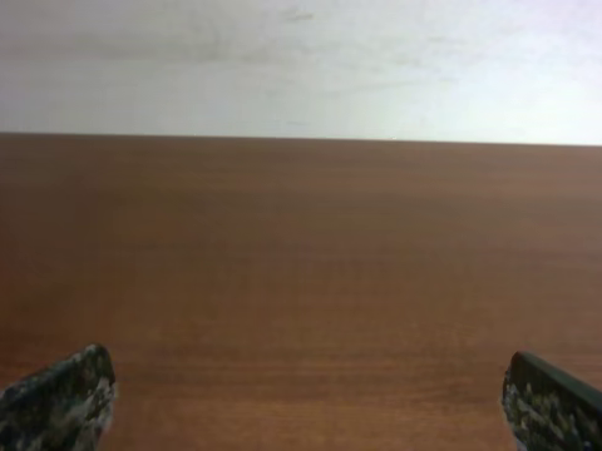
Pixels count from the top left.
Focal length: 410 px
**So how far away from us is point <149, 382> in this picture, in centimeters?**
29.7 cm

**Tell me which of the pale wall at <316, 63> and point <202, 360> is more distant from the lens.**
The pale wall at <316, 63>

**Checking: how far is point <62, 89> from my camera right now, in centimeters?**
60.4 cm

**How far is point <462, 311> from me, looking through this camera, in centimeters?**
34.6 cm

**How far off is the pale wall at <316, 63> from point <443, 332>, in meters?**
0.398 m

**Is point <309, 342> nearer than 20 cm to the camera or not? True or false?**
False

